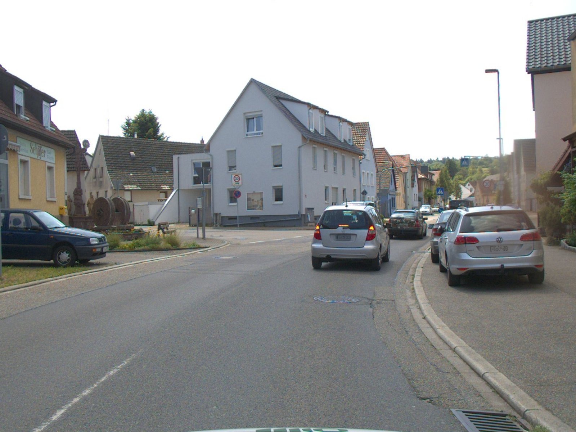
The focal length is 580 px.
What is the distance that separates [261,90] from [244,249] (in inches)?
1068

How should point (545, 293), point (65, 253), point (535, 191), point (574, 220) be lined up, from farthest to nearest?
1. point (535, 191)
2. point (574, 220)
3. point (65, 253)
4. point (545, 293)

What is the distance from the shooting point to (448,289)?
1093cm

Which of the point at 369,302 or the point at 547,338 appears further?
the point at 369,302

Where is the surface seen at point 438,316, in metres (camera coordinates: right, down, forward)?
(2.15, 1.38, 8.42)

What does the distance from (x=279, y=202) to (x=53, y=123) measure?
18.9 m

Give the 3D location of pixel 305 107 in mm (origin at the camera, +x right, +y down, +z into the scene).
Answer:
(1362, -8331, 46679)

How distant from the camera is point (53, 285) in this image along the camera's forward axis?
11.3 metres

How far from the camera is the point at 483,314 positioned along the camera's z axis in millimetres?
8418

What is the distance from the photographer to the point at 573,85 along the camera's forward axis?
20289mm

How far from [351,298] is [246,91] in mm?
38536

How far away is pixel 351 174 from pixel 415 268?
4169 cm

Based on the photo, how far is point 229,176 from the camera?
47963mm

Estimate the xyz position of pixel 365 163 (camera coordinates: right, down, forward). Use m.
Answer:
(8.35, -5.39, 62.80)

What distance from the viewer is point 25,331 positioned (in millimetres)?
7131

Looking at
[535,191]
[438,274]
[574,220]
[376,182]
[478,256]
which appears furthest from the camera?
[376,182]

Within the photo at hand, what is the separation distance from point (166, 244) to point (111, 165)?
152 feet

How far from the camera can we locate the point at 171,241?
21.2 m

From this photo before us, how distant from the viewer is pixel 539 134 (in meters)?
25.7

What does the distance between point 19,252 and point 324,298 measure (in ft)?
28.0

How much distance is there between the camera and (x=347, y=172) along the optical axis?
55.4 metres

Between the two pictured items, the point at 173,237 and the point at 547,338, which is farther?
the point at 173,237

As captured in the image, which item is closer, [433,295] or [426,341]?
[426,341]
